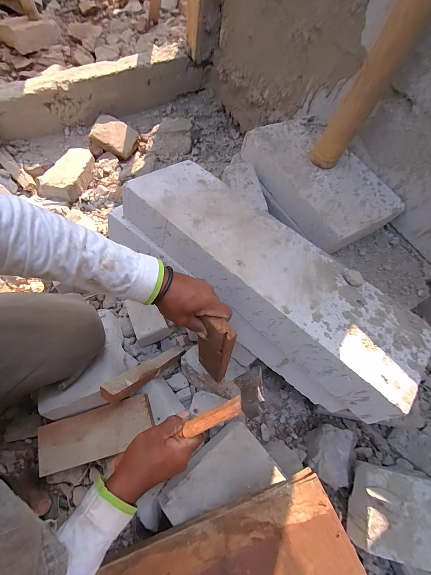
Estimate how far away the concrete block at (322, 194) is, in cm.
68.1
